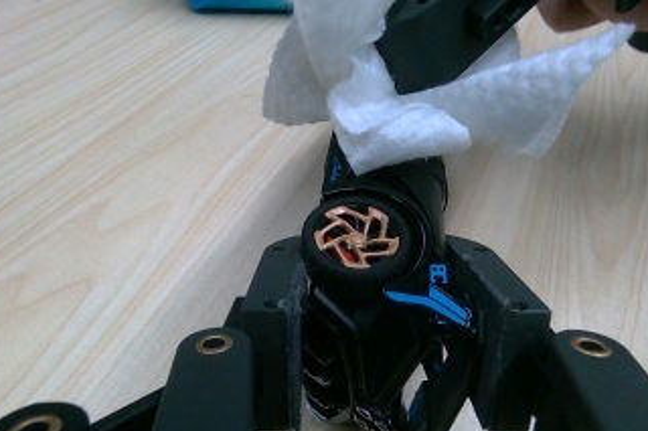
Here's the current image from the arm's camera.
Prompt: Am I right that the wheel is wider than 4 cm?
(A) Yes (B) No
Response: B

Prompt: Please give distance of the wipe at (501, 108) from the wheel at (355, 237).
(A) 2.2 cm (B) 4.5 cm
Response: B

